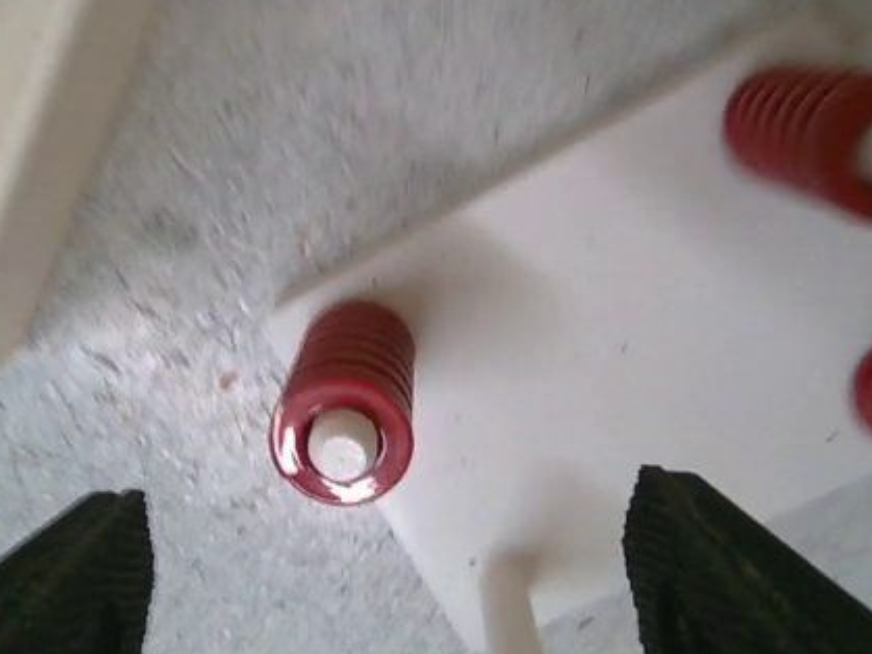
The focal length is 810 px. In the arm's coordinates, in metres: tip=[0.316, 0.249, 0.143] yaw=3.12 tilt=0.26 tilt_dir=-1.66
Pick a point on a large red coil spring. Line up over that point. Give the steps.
Large red coil spring: at (358, 348)
Where the gripper would land: (373, 259)
Error right in the picture ≈ -0.003 m
Error up in the picture ≈ -0.011 m
Picture right, in the arm's axes = (cos(yaw), sin(yaw)) = (cos(3.12), sin(3.12)) = (-1.000, 0.022)
Picture up, in the arm's axes = (-sin(yaw), cos(yaw)) = (-0.022, -1.000)
Move = error right × picture right + error up × picture up = -0.003 × (-1.000, 0.022) + (-0.011) × (-0.022, -1.000) = (0.003, 0.011) m
New position = tip + move = (0.316, 0.249) + (0.003, 0.011) = (0.319, 0.260) m
Length of the move = √(0.003² + 0.011²) = 0.011 m
Lined up before moving (within 0.02 m)? 0.011 < 0.02, so yes
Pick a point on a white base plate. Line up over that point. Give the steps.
White base plate: at (627, 307)
Where the gripper would land: (373, 259)
Error right in the picture ≈ 0.071 m
Error up in the picture ≈ -0.013 m
Picture right, in the arm's axes = (cos(yaw), sin(yaw)) = (cos(3.12), sin(3.12)) = (-1.000, 0.022)
Picture up, in the arm's axes = (-sin(yaw), cos(yaw)) = (-0.022, -1.000)
Move = error right × picture right + error up × picture up = 0.071 × (-1.000, 0.022) + (-0.013) × (-0.022, -1.000) = (-0.071, 0.015) m
New position = tip + move = (0.316, 0.249) + (-0.071, 0.015) = (0.245, 0.264) m
Length of the move = √((-0.071)² + 0.015²) = 0.073 m
Lined up before moving (within 0.02 m)? 0.073 ≥ 0.02, so no
